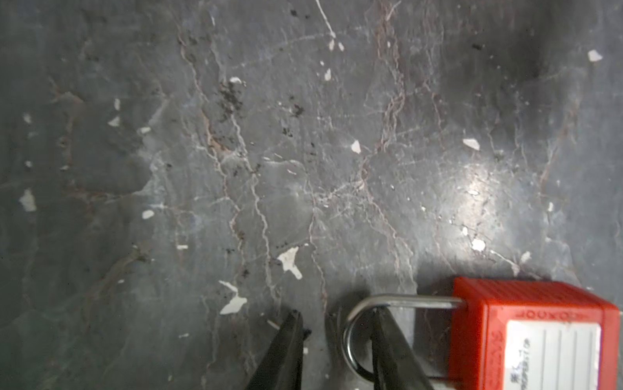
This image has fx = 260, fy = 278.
The spot at (520,193) lies at roughly 9.6 cm from the camera.
From the lens, the spot at (421,202) is about 9.7 cm away.
The spot at (163,118) lies at roughly 9.6 cm from the camera.
The spot at (511,194) is at a depth of 9.7 cm.
In this image, the depth of the spot at (600,79) is roughly 9.3 cm.
As the crow flies, the spot at (421,202) to the spot at (163,118) is 9.7 cm.
